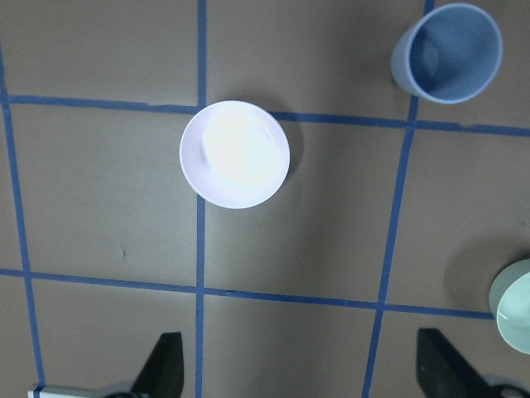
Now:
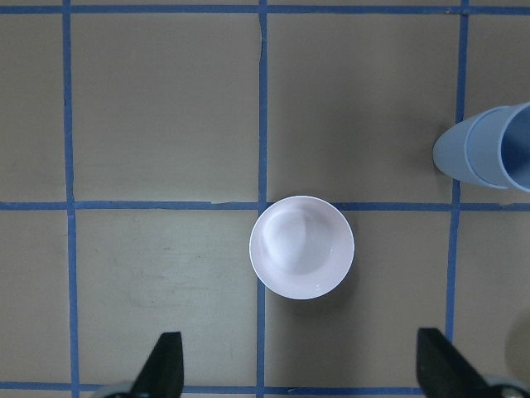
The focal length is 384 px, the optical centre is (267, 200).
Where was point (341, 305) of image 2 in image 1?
[281, 218]
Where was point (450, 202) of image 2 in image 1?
[405, 119]
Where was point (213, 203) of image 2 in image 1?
[150, 105]
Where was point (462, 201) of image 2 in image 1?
[418, 119]
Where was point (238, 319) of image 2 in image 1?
[178, 224]
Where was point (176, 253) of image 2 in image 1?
[115, 154]
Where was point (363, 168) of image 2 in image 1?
[313, 74]
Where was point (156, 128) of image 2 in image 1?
[86, 15]
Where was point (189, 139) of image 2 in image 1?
[122, 30]
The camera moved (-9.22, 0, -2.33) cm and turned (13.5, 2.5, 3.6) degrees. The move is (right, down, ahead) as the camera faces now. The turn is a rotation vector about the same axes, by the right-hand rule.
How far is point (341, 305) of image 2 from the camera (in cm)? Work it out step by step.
Same point in image 1: (281, 218)
Lens distortion: small
Without the rotation = (281, 218) rotated by (-13.5, -2.5, -3.6) degrees = (268, 311)
Shift in x = 268 - 341 = -73 px
Pixels from centre = 268 - 267 = 1 px
Depth = (focal length * move right - pixels from centre * move ahead) / shift = (384 * (-9.22) - 1 * (-2.33)) / (-73) = (-3540.48 - (-2.33)) / (-73) = -3538.15 / (-73) = 48.5 cm
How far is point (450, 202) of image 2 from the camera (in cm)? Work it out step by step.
Same point in image 1: (405, 119)
Lens distortion: small
Without the rotation = (405, 119) rotated by (-13.5, -2.5, -3.6) degrees = (381, 203)
Shift in x = 381 - 450 = -69 px
Pixels from centre = 381 - 267 = 114 px
Depth = (focal length * move right - pixels from centre * move ahead) / shift = (384 * (-9.22) - 114 * (-2.33)) / (-69) = (-3540.48 - (-265.62)) / (-69) = -3274.86 / (-69) = 47.5 cm
